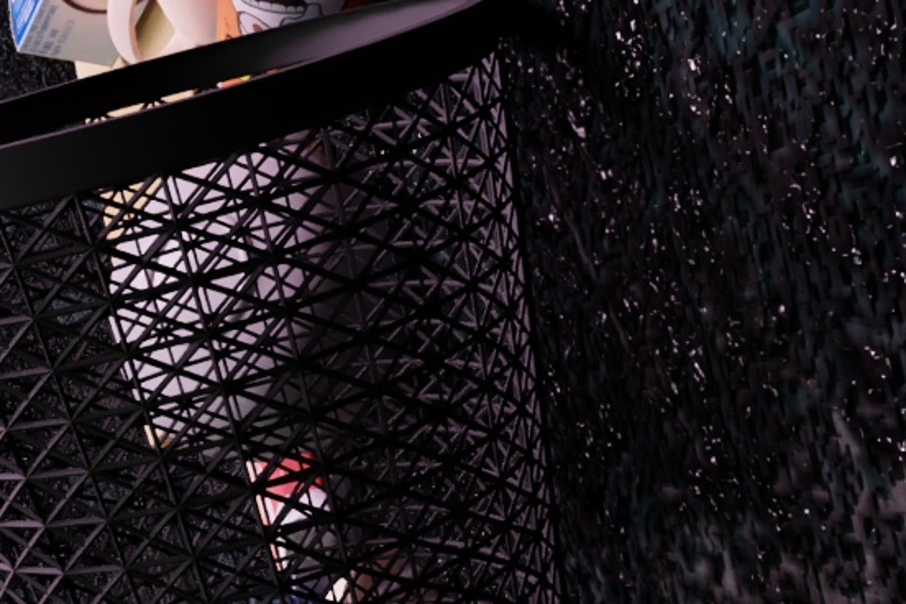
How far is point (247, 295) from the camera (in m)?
0.587
